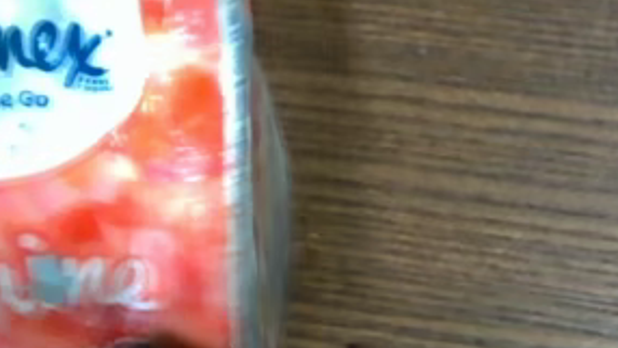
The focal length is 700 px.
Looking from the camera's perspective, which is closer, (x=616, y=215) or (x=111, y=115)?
(x=111, y=115)

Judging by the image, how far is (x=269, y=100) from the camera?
103 millimetres

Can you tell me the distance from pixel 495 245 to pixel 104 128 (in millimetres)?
61

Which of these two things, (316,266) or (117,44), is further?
(316,266)

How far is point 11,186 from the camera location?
8.0 cm

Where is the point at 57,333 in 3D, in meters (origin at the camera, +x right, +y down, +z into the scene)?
(-0.031, 0.020, 0.086)

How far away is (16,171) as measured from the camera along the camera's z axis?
8.0 centimetres

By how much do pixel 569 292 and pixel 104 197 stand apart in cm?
7.1

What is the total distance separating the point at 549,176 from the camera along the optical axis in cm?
10.5

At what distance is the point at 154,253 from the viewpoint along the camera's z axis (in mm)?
83

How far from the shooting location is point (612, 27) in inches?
3.86

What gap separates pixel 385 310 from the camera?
0.368 ft

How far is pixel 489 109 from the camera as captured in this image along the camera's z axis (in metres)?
0.10

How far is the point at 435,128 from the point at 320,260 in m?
0.03

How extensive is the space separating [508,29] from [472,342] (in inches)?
1.90

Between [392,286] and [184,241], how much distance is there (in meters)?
0.04

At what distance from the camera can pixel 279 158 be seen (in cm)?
10.4

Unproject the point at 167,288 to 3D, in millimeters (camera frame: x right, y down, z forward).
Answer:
(-17, 14, 84)

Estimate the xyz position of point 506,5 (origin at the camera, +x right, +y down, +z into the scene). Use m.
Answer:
(0.027, -0.023, 0.098)

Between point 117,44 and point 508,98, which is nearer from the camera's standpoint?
point 117,44
